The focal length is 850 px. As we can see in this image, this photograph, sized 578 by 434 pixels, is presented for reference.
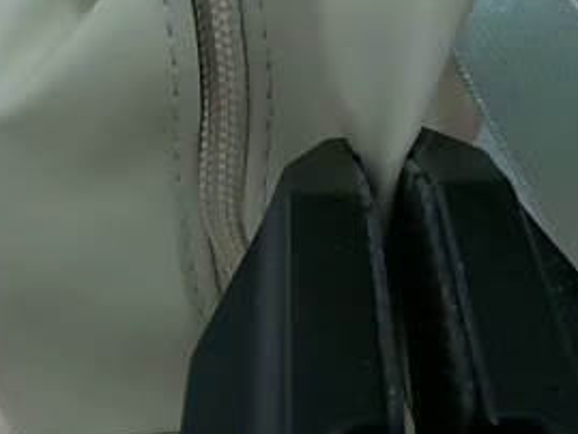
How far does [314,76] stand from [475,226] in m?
0.036

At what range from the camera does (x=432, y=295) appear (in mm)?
72

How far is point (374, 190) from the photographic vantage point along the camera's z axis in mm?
94

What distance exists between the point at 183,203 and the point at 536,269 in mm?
59

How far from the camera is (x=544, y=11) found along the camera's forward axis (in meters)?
0.113

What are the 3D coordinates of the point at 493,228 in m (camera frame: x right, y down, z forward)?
(0.018, 0.001, 0.073)

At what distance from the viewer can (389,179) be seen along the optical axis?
3.65 inches

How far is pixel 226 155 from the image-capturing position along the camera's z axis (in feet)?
0.370

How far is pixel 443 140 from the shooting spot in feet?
0.305

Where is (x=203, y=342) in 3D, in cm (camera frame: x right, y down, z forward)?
(-0.7, 1.0, 7.1)

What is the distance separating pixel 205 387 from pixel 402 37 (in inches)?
1.88

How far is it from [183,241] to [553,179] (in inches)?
2.17

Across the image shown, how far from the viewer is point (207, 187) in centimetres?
11.5

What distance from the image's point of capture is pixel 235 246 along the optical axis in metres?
0.119

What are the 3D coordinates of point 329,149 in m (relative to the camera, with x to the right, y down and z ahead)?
(0.005, -0.008, 0.097)

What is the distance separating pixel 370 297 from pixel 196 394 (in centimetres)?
1.5

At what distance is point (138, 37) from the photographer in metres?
0.107
